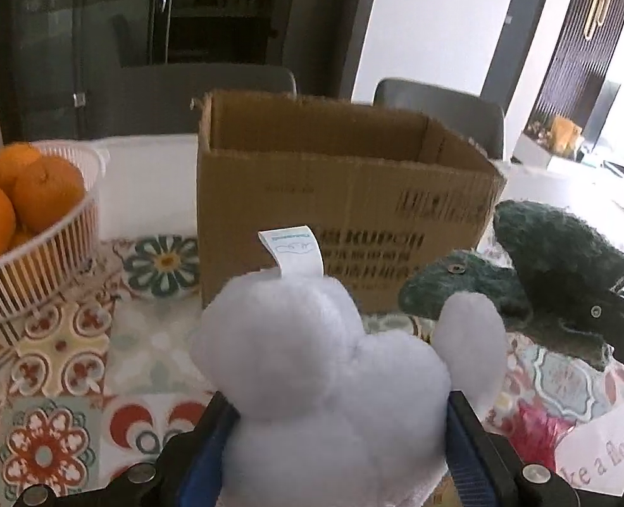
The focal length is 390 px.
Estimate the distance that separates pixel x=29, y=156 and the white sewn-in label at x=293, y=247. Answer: about 34.0 centimetres
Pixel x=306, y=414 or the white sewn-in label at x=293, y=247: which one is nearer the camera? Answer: pixel x=306, y=414
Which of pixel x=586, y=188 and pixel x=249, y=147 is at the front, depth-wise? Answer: pixel x=249, y=147
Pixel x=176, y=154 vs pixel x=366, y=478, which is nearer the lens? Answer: pixel x=366, y=478
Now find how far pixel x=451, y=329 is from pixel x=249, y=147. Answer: about 30.2 centimetres
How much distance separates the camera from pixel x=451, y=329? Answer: about 12.4 centimetres
